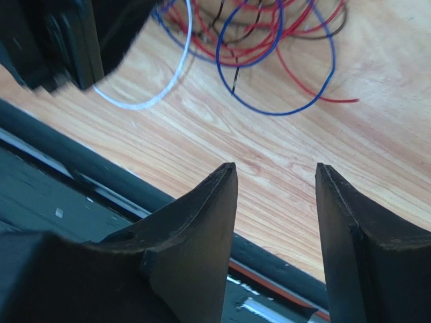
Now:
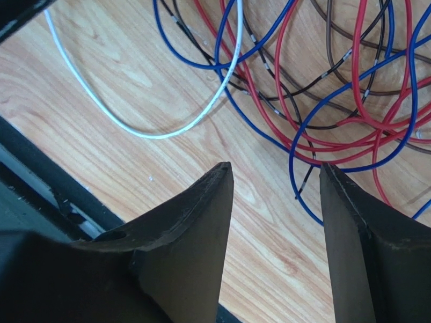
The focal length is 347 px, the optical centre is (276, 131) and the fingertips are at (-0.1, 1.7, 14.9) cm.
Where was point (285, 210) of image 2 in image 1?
[235, 119]
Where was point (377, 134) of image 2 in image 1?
[273, 34]
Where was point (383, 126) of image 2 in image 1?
[276, 28]
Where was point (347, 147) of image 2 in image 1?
[255, 49]
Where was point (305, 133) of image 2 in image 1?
[225, 46]
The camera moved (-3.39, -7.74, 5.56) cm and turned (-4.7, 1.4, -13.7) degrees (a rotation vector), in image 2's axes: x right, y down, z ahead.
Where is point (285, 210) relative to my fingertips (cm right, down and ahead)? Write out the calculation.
In image 1: (235, 119)
Lens distortion: small
With the camera's turn undone = (235, 119) rotated by (4.7, -1.4, 13.7) degrees = (234, 80)
Parallax in y = 80 - 210 = -130 px
Pixels from centre = 80 - 131 = -51 px
Depth = (focal length * move down - pixels from centre * move ahead) / parallax = (347 * (-7.74) - (-51) * 5.56) / (-130) = (-2685.78 - (-283.56)) / (-130) = -2402.22 / (-130) = 18.5 cm
Right of the camera = (x - centre x) * depth / focal length = (285 - 276) * 18.5 / 347 = 0.5 cm
Down from the camera = (y - centre y) * depth / focal length = (210 - 131) * 18.5 / 347 = 4.2 cm
Offset = (right, down, depth) - fingertips = (0.5, 4.2, 18.5) - (-0.1, 1.7, 14.9) = (0.6, 2.5, 3.6) cm
Would closing now pinch that exact spot? no
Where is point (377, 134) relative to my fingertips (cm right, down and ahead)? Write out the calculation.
In image 1: (273, 34)
Lens distortion: small
With the camera's turn undone = (273, 34) rotated by (4.7, -1.4, 13.7) degrees = (292, 4)
Parallax in y = 4 - 134 = -130 px
Pixels from centre = 4 - 131 = -127 px
Depth = (focal length * move down - pixels from centre * move ahead) / parallax = (347 * (-7.74) - (-127) * 5.56) / (-130) = (-2685.78 - (-706.12)) / (-130) = -1979.66 / (-130) = 15.2 cm
Right of the camera = (x - centre x) * depth / focal length = (377 - 276) * 15.2 / 347 = 4.4 cm
Down from the camera = (y - centre y) * depth / focal length = (134 - 131) * 15.2 / 347 = 0.1 cm
Offset = (right, down, depth) - fingertips = (4.4, 0.1, 15.2) - (-0.1, 1.7, 14.9) = (4.5, -1.6, 0.3) cm
Would closing now pinch that exact spot? maybe
